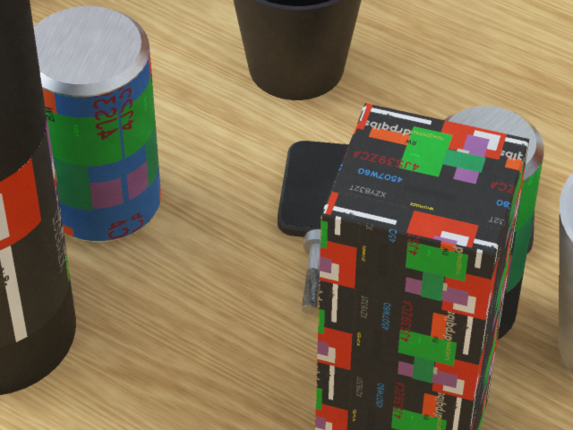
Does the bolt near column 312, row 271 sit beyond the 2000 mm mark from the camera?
No.
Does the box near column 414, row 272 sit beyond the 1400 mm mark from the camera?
No.
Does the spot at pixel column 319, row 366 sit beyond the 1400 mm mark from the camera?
No.
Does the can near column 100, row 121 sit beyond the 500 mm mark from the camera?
Yes.
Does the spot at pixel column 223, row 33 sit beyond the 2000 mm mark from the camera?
No.
